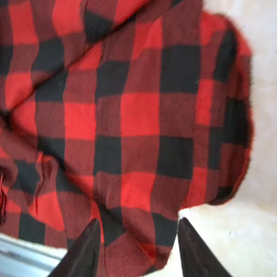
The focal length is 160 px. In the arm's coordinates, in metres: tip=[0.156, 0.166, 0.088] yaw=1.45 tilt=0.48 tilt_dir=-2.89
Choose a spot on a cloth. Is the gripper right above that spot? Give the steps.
Cloth: pixel (133, 239)
Going straight down, the gripper lands at: (147, 189)
Error right in the image ≈ -0.016 m
Error up in the image ≈ -0.052 m
Image right, in the arm's axes = (cos(yaw), sin(yaw)) = (cos(1.45), sin(1.45)) = (0.121, 0.993)
Image up, in the arm's axes = (-sin(yaw), cos(yaw)) = (-0.993, 0.121)
Move = error right × image right + error up × image up = -0.016 × (0.121, 0.993) + (-0.052) × (-0.993, 0.121) = (0.050, -0.022) m
Goal = tip + move = (0.156, 0.166) + (0.050, -0.022) = (0.206, 0.144) m
Length of the move = √(0.050² + (-0.022)²) = 0.055 m
Lined up (within 0.02 m)? 0.055 ≥ 0.02, so no
